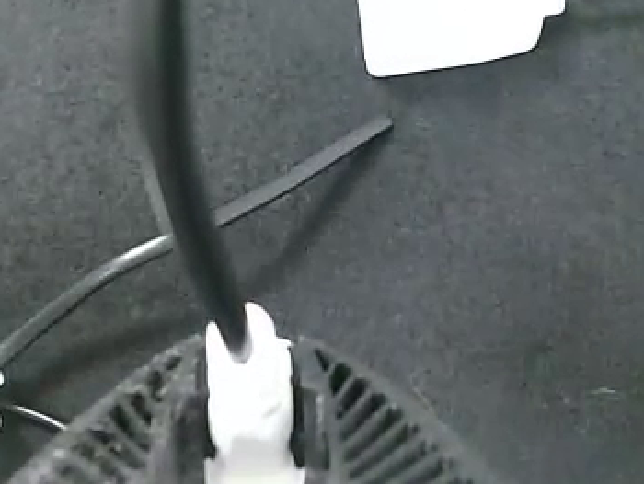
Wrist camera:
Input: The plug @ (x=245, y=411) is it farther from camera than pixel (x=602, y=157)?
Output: No.
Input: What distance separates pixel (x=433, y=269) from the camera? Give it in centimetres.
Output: Looks like 22.1 cm.
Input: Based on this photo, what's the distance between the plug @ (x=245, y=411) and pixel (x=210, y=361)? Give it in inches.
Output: Straight line: 0.3 in.
